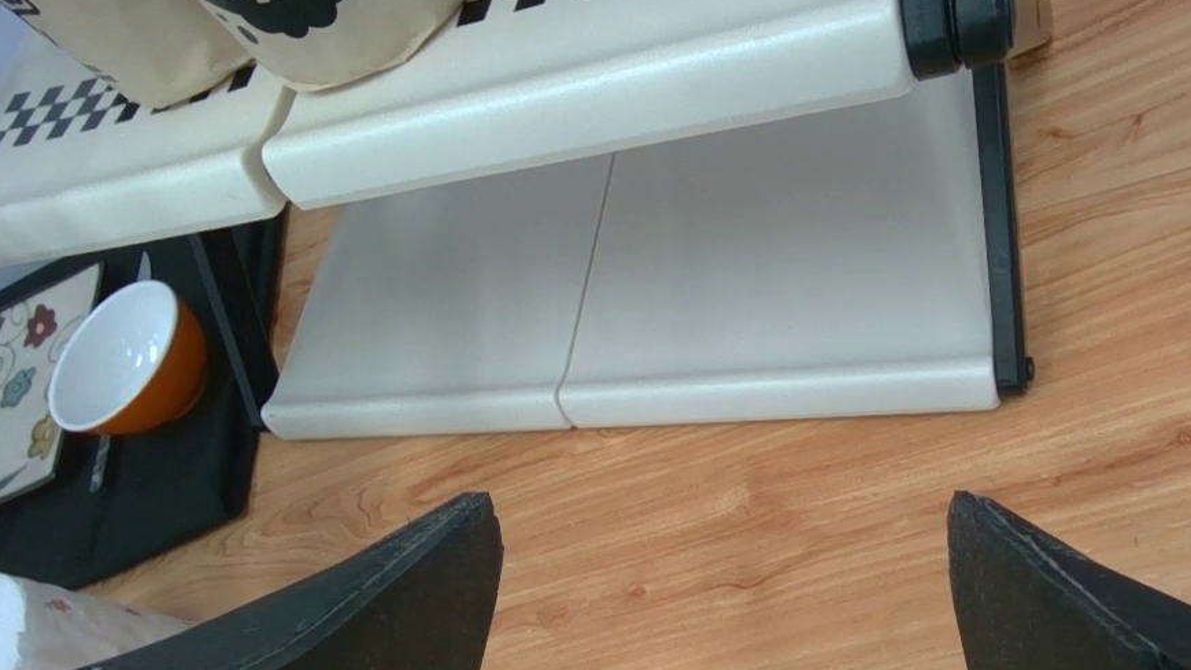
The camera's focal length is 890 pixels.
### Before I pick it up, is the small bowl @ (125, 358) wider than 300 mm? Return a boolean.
False

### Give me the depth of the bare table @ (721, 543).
Approx. 437 mm.

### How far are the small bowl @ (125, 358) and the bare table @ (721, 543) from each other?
Approx. 483 mm.

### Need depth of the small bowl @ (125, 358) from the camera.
Approx. 631 mm.

